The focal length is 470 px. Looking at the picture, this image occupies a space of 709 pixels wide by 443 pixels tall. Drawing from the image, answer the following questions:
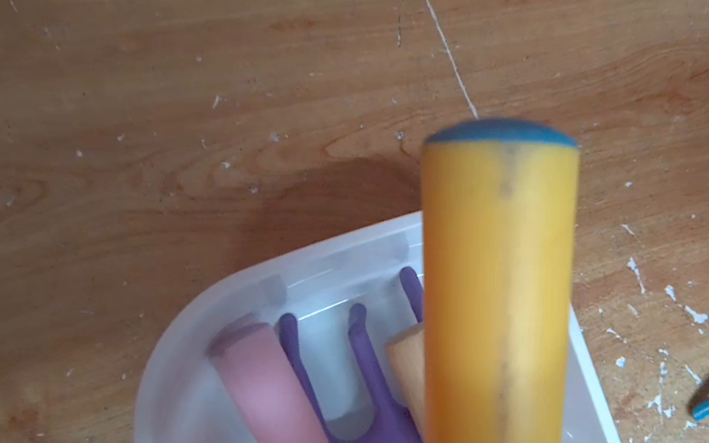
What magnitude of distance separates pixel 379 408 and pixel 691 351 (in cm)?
18.4

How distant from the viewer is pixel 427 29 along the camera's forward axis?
280 millimetres

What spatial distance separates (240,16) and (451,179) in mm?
252

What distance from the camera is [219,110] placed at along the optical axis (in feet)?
0.896

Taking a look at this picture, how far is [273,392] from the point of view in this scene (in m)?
0.205

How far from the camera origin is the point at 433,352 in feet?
0.222

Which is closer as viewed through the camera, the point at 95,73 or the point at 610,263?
the point at 610,263

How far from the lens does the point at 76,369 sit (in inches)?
9.84

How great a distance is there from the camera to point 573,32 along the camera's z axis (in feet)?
0.909

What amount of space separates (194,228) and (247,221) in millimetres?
24

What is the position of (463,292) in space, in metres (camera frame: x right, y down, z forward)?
(0.015, 0.009, 0.062)

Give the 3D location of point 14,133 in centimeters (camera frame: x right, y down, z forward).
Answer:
(-15.0, -3.7, 27.4)

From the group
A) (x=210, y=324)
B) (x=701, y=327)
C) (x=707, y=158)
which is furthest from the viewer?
(x=707, y=158)

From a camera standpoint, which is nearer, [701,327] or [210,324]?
[210,324]

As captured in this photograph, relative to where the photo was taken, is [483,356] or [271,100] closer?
[483,356]

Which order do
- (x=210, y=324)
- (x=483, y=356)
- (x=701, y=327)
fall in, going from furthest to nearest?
1. (x=701, y=327)
2. (x=210, y=324)
3. (x=483, y=356)

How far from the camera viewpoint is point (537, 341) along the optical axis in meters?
0.061

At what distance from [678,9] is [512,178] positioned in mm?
322

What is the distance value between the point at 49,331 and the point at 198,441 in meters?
0.096

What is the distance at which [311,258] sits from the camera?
188 mm

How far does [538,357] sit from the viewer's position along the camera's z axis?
0.202ft

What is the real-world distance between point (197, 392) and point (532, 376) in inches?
6.82

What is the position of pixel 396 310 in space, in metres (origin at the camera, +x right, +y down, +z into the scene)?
(0.023, 0.042, 0.242)
